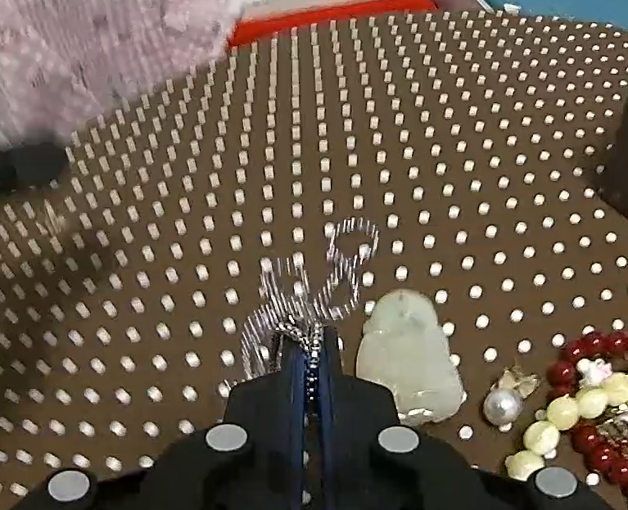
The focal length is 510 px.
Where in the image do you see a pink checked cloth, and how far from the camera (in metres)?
[5, 26], 0.516 metres

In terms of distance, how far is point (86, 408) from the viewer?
0.508 feet

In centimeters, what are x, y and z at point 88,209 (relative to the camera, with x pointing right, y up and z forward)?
(-10.3, 1.9, 21.4)

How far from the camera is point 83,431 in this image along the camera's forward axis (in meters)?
0.151

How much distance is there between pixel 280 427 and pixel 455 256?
110 mm

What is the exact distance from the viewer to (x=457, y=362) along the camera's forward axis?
15.3 centimetres

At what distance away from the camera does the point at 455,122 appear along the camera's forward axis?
0.220 meters

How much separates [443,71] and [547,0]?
2.692 feet

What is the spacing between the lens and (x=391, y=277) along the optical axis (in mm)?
175

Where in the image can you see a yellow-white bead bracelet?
[619, 415]

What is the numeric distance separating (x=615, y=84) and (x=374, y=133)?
140mm

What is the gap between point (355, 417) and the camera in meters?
0.091

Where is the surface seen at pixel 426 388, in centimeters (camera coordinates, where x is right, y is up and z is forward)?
(3.2, -3.8, 13.9)

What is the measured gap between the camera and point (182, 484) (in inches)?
2.72

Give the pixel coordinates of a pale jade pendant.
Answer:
(410, 358)

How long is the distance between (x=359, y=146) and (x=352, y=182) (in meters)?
0.022

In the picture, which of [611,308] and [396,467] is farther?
[611,308]

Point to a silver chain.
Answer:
(296, 318)

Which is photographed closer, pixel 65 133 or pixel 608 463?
pixel 608 463

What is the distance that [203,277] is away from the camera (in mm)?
186

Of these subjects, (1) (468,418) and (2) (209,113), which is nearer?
(1) (468,418)
